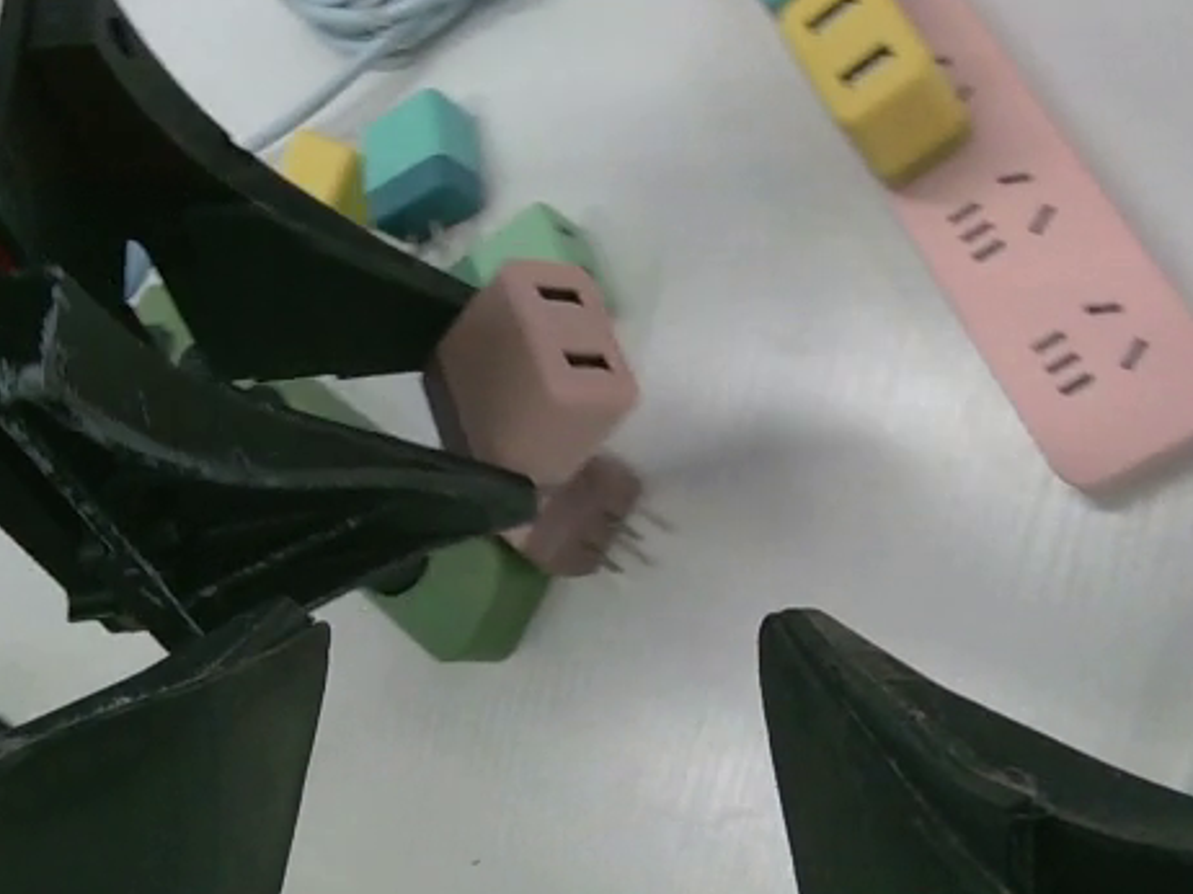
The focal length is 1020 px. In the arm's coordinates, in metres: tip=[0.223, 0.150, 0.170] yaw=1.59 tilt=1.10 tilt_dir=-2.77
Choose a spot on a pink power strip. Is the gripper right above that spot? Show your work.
Pink power strip: at (1093, 344)
Where the gripper would land: (877, 612)
Offset right in the image ≈ 0.062 m
Offset up in the image ≈ 0.065 m
Image right, in the arm's axes = (cos(yaw), sin(yaw)) = (cos(1.59), sin(1.59)) = (-0.019, 1.000)
Image up, in the arm's axes = (-sin(yaw), cos(yaw)) = (-1.000, -0.019)
Move = offset right × image right + offset up × image up = 0.062 × (-0.019, 1.000) + 0.065 × (-1.000, -0.019) = (-0.066, 0.061) m
New position = tip + move = (0.223, 0.150) + (-0.066, 0.061) = (0.157, 0.211) m
Distance to move = √((-0.066)² + 0.061²) = 0.090 m
Lined up (within 0.02 m)? 0.090 ≥ 0.02, so no
